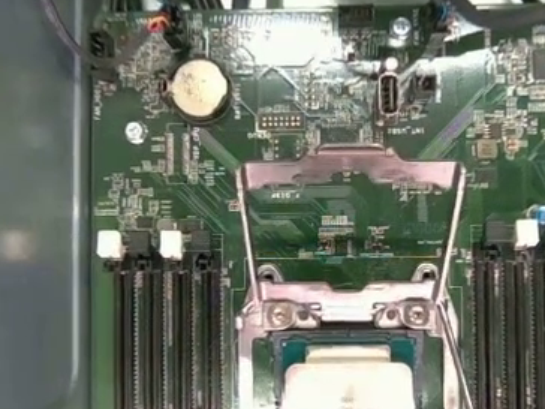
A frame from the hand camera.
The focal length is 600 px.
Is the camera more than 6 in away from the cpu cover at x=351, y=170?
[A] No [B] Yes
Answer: B
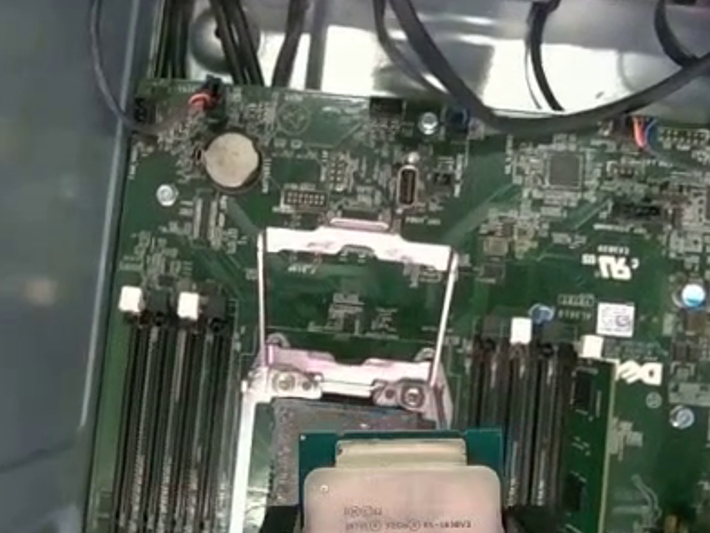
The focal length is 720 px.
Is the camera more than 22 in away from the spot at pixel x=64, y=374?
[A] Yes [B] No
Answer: B
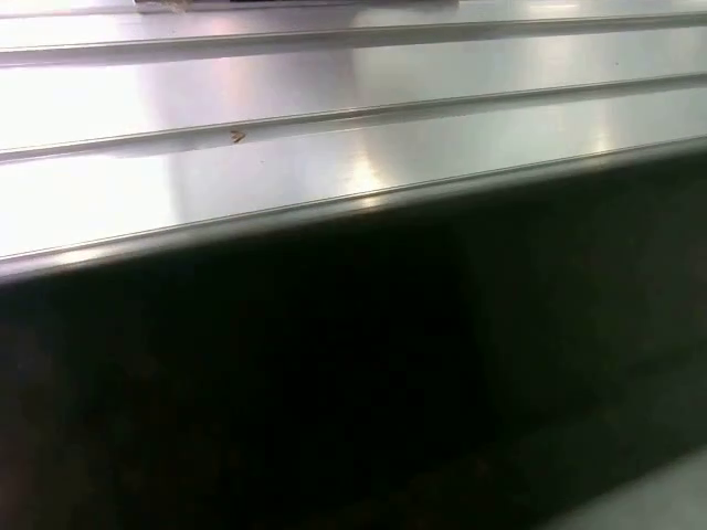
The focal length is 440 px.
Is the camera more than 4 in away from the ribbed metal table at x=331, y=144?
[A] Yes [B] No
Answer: A
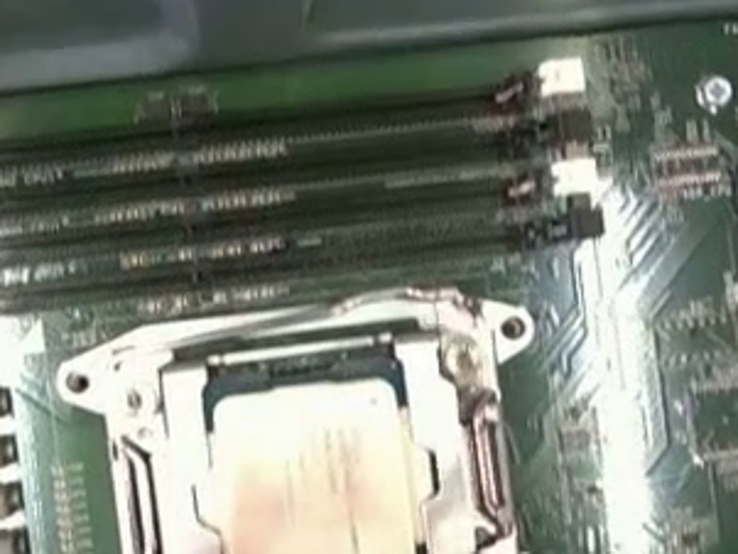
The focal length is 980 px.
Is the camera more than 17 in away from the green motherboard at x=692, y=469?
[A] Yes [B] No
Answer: B
